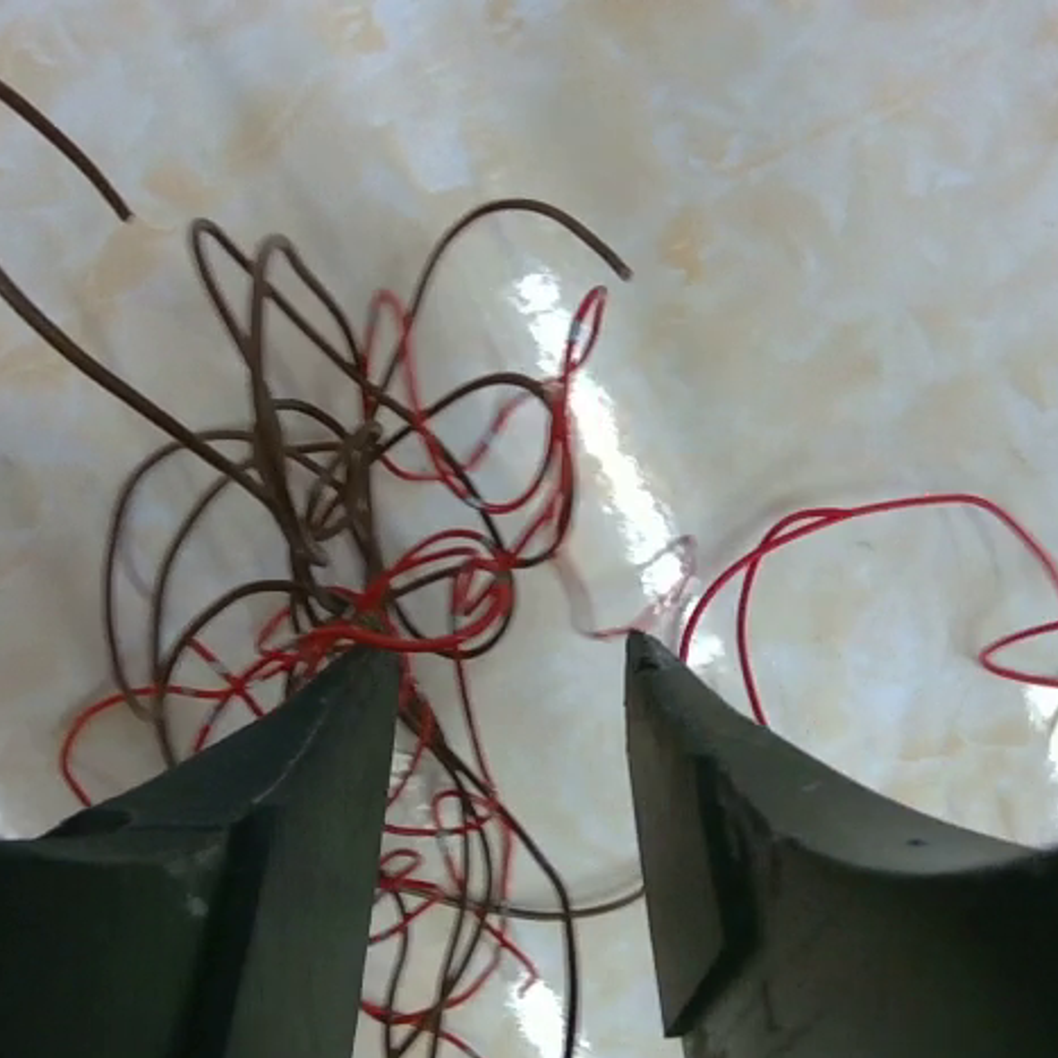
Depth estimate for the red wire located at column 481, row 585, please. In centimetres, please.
About 18.7 cm.
